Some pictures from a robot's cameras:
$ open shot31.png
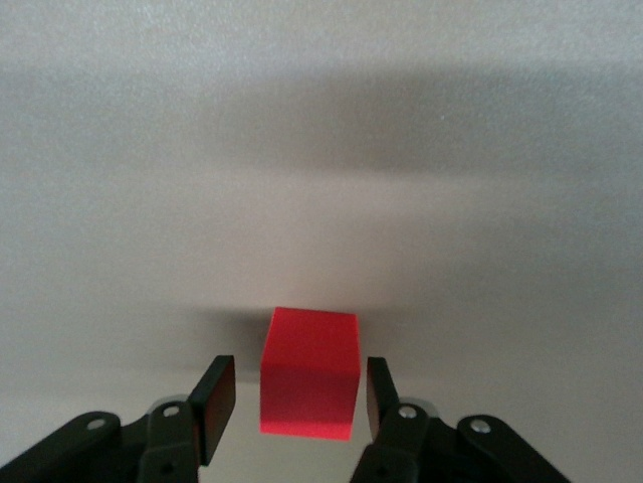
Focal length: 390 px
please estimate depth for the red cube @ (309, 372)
12.9 centimeters

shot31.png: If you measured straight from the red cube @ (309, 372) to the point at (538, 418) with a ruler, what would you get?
11.9 centimeters

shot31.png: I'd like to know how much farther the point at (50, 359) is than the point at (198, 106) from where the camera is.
4.5 centimeters

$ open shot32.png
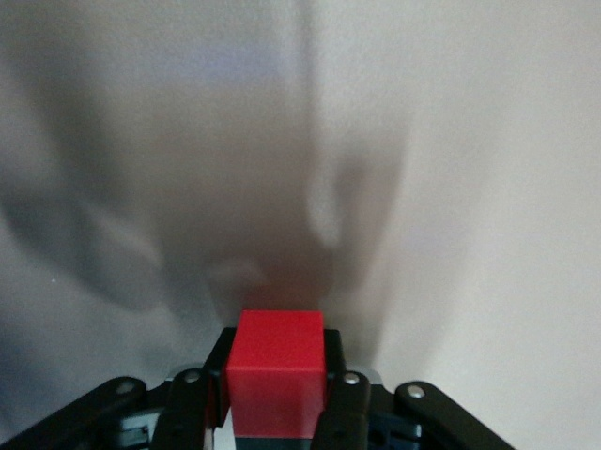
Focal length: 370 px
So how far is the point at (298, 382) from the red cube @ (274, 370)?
0.9 centimeters

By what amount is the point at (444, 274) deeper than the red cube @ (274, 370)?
3.6 centimeters

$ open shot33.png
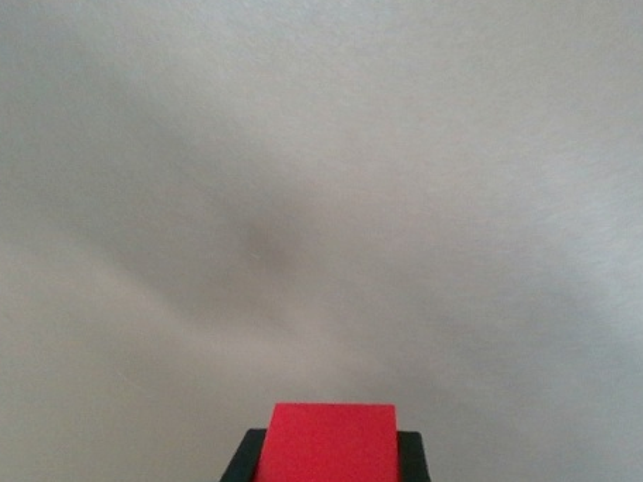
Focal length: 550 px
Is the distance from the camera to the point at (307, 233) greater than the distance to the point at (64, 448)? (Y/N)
N

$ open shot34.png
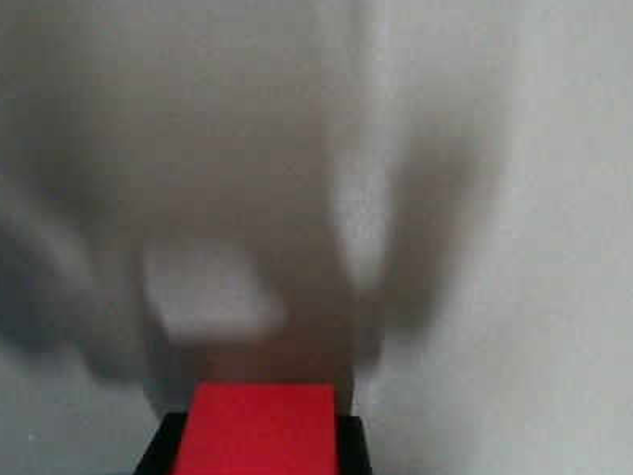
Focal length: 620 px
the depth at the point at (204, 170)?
13.8 centimeters

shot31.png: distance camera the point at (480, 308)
15.7 centimeters

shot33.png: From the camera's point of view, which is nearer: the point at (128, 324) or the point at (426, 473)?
the point at (426, 473)

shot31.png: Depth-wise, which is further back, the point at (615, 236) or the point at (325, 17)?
the point at (615, 236)

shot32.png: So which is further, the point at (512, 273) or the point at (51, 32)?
the point at (512, 273)

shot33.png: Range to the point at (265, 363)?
23.5 centimeters

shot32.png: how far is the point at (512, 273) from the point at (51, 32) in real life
19.5 centimeters

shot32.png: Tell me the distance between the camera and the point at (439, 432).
9.2 centimeters

